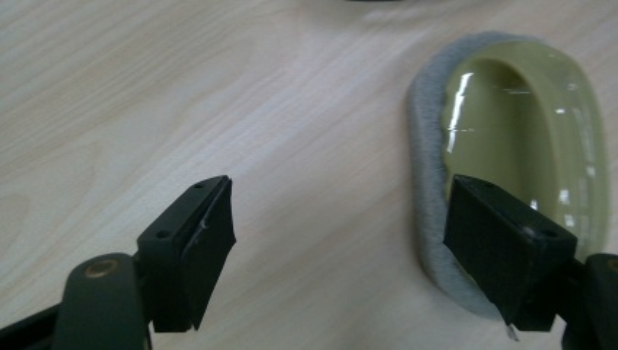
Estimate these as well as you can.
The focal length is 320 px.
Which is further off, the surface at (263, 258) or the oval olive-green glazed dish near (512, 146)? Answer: It would be the surface at (263, 258).
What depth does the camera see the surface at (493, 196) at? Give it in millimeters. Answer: Somewhere near 84 millimeters.
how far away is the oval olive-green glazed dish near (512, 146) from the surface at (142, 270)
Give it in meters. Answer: The distance is about 0.143 meters.
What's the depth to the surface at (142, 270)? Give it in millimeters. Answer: Roughly 66 millimeters from the viewpoint.
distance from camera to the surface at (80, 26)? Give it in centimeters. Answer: I'd say 16.1 centimeters.
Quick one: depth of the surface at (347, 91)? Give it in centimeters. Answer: The depth is 16.8 centimeters.
